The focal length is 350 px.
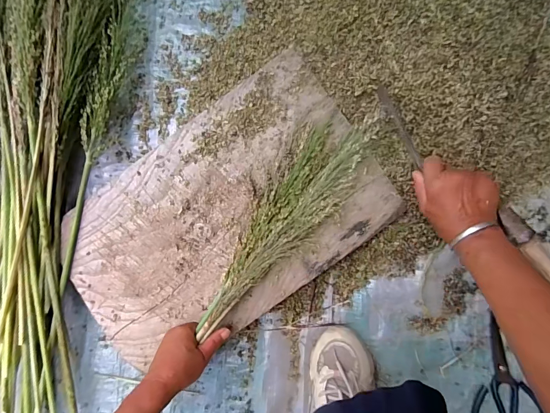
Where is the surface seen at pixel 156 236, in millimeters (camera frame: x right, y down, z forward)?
(-182, 46, 540)

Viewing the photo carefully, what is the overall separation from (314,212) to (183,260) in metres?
0.21

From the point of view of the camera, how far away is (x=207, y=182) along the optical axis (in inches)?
21.18

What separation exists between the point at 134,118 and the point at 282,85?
0.27 meters

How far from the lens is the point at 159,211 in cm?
54.1

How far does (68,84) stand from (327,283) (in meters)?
0.50

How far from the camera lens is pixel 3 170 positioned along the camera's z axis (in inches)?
21.57

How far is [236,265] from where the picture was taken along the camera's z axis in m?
0.49

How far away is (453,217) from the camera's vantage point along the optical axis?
1.334ft

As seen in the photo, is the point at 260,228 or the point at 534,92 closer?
the point at 260,228

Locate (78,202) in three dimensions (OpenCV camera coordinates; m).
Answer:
(-0.305, -0.007, 0.545)

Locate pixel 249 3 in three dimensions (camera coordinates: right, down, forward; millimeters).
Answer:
(-43, -341, 591)

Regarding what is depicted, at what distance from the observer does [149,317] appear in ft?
1.75

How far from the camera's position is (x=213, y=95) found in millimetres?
581

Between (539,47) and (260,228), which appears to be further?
(539,47)

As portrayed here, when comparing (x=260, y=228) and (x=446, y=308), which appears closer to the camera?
(x=260, y=228)

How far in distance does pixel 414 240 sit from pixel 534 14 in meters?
0.41

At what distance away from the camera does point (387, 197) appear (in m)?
0.52

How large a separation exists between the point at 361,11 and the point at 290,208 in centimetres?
33.3

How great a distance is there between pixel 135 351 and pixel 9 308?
0.19 m

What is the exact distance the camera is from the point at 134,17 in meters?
0.60
